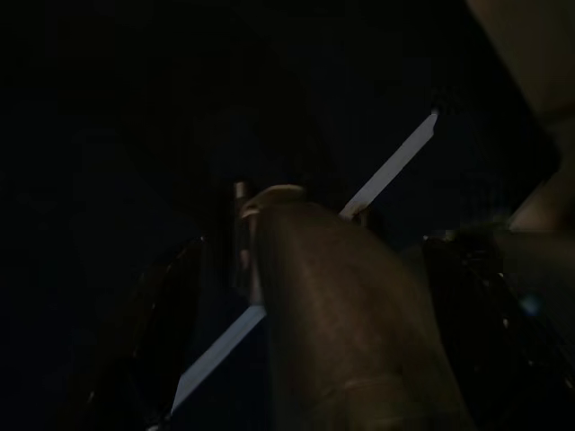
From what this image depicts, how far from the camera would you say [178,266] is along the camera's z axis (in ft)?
0.293

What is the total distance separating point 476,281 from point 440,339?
0.86 inches

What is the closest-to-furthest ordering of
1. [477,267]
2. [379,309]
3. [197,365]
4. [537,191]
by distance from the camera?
[477,267] < [379,309] < [197,365] < [537,191]

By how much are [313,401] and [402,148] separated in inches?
23.22

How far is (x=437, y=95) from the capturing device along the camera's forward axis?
2.169 ft

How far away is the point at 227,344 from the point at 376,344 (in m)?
0.475

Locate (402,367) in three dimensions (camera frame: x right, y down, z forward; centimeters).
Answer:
(3.1, 4.1, 9.9)

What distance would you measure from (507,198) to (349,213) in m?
0.396

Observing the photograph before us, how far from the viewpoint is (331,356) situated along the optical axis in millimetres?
108

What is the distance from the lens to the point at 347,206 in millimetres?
597

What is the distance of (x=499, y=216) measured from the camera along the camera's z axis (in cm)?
75.2

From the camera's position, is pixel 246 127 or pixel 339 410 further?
pixel 246 127

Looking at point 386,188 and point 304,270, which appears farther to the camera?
point 386,188

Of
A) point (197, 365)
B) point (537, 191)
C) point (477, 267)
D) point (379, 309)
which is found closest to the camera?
point (477, 267)

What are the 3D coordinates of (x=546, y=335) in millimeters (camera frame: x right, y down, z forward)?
(48, 22, 67)

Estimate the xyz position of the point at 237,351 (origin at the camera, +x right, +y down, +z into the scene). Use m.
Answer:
(-0.080, 0.204, 0.547)

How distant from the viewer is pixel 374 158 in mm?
611

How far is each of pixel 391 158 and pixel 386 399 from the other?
0.572 m

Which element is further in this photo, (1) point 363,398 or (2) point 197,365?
(2) point 197,365

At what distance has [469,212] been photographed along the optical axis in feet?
2.340

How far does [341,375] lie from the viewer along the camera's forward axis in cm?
10.1

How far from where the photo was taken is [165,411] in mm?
78
